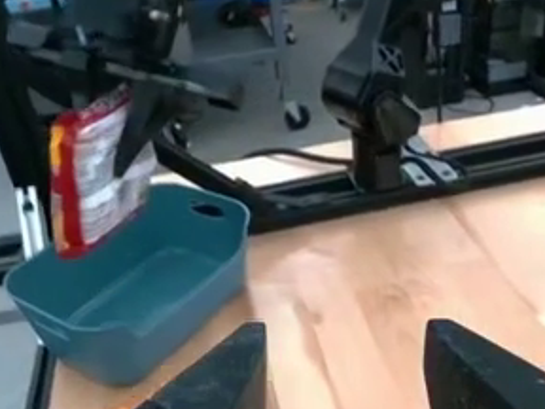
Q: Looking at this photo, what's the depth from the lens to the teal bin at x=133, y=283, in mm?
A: 622
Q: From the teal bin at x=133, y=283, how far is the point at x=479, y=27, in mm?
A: 2735
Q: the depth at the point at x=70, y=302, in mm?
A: 574
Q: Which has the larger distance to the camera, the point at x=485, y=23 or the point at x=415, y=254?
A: point at x=485, y=23
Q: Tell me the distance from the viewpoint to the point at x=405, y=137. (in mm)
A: 657
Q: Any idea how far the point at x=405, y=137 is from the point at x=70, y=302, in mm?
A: 379
